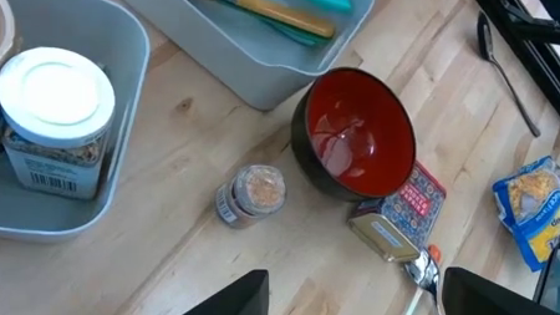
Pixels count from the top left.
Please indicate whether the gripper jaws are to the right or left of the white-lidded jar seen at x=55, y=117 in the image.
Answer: right
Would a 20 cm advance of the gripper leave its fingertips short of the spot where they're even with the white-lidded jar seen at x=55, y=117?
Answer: no
